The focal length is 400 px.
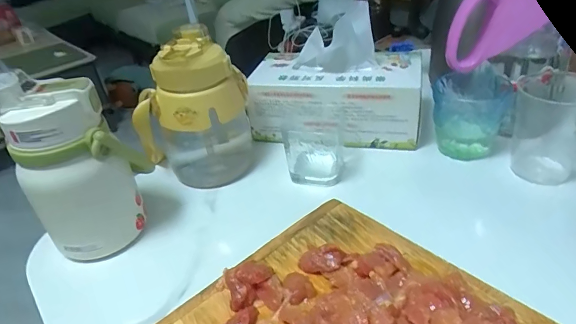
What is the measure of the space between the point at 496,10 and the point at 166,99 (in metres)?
0.403

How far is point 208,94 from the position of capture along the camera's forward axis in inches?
17.95

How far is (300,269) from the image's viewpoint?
13.82 inches

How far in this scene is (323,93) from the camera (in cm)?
52.3

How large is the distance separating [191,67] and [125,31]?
2.352 meters

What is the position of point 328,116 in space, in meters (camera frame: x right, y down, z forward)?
(0.054, -0.060, 0.534)

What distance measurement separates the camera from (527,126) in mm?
509

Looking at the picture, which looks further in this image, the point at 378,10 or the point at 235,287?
the point at 378,10

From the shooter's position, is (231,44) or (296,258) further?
(231,44)

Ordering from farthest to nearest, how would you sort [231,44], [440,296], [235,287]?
[231,44], [235,287], [440,296]

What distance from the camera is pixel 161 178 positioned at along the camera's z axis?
1.774 feet

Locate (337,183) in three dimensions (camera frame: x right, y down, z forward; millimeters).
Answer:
(62, 26, 503)

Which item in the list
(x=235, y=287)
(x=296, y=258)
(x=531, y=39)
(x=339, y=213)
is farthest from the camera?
(x=531, y=39)

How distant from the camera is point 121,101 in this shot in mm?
2219

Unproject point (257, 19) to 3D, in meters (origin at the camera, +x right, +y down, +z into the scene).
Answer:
(-0.141, -0.651, 1.850)

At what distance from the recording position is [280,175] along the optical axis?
0.523 meters

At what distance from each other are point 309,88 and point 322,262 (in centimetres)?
25.5

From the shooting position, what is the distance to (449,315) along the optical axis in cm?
26.4

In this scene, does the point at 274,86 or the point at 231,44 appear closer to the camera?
the point at 274,86

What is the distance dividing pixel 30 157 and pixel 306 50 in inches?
14.33

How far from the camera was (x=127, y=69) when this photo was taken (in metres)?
2.143

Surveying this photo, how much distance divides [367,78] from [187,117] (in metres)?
0.232

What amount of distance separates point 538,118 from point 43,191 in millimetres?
566
